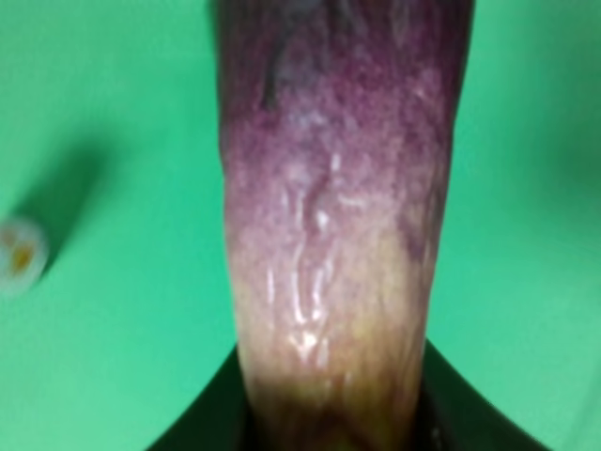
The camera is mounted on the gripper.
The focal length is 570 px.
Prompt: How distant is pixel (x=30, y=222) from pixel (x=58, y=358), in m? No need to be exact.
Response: approximately 0.09 m

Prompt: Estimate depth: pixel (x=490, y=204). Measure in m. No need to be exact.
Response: approximately 0.33 m

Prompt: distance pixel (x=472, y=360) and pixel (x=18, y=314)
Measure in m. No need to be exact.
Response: approximately 0.27 m

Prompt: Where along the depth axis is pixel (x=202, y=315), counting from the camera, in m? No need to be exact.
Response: approximately 0.34 m

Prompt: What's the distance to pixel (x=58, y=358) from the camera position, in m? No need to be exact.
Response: approximately 0.34 m

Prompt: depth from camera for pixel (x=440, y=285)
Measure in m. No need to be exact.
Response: approximately 0.33 m

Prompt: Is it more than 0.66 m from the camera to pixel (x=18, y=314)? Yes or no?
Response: no

